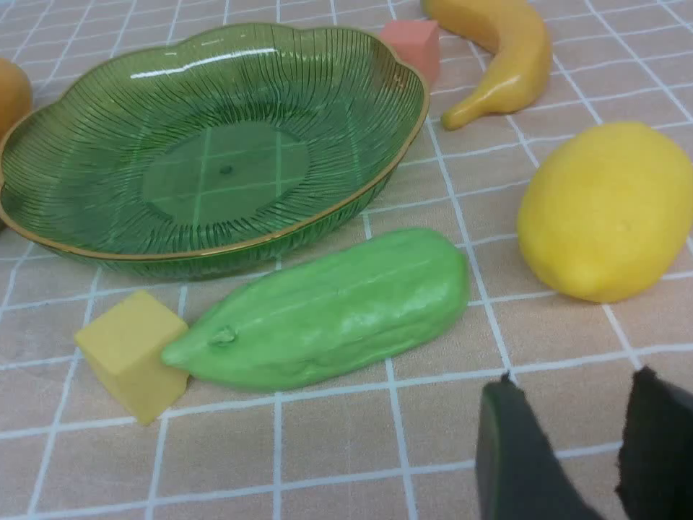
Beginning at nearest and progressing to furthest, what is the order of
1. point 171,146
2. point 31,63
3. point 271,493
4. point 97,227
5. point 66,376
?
point 271,493
point 66,376
point 97,227
point 171,146
point 31,63

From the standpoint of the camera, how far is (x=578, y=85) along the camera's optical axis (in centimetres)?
42.2

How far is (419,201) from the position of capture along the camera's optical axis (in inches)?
14.06

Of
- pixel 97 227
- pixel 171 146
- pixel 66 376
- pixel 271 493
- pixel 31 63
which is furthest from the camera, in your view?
pixel 31 63

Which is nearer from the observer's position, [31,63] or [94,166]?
[94,166]

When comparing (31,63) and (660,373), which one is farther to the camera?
(31,63)

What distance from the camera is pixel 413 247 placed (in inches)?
10.41

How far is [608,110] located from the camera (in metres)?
0.40

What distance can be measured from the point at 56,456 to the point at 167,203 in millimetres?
168

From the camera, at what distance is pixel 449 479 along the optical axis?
0.779 ft

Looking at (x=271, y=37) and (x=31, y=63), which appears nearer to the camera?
(x=271, y=37)

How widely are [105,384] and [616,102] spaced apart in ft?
1.08

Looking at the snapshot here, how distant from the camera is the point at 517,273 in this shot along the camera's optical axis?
1.013 ft

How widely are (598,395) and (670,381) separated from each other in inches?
1.10

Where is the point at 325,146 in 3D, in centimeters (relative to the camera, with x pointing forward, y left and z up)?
(41.0, 1.3, 7.1)

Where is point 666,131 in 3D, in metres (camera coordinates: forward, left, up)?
(0.375, -0.178, 0.071)

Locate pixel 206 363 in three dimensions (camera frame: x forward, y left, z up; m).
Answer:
(0.249, 0.054, -0.040)

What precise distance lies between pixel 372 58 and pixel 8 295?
0.26 m

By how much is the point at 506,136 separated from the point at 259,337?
0.22 meters

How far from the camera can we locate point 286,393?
0.27 meters

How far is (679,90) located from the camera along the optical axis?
404 mm

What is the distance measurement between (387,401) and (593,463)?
0.08 meters

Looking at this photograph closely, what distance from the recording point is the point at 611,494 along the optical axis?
0.23 m
